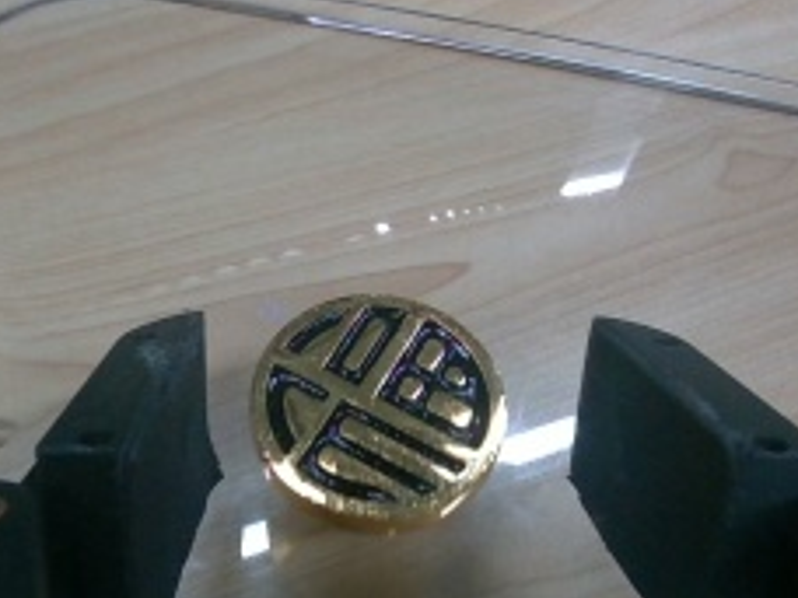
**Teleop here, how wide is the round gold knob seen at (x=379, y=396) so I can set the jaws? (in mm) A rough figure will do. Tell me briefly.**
Maybe 32 mm.

